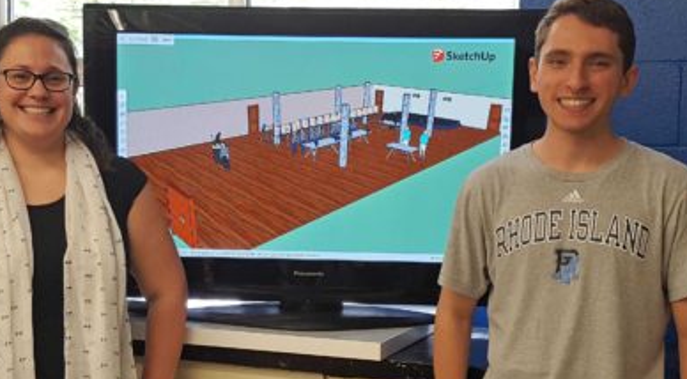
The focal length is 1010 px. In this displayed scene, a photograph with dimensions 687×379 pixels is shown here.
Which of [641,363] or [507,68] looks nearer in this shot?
[641,363]

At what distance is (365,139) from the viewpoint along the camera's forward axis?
229 centimetres

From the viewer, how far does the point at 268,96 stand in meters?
2.31

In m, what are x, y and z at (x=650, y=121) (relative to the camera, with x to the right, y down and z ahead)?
(0.73, -0.16, 2.41)

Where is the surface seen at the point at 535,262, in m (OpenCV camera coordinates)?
(0.31, 0.12, 1.63)

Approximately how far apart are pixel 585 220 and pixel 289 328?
2.54 ft

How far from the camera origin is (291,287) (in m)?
2.32

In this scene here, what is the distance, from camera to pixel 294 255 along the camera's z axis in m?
2.33

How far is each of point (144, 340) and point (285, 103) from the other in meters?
0.62

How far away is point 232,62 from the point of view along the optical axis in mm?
2314

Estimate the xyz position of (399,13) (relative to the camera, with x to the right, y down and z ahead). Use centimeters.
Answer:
(12, -39, 227)

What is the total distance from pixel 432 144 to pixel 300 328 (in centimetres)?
51

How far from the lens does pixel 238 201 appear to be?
2327 millimetres

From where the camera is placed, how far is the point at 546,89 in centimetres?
165

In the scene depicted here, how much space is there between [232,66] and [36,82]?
0.58 m

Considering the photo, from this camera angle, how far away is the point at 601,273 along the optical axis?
159cm

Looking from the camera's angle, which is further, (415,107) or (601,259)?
(415,107)

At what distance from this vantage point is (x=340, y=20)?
7.51 ft

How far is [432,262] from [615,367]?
29.7 inches

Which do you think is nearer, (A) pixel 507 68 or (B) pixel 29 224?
(B) pixel 29 224

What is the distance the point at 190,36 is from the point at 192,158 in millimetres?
278
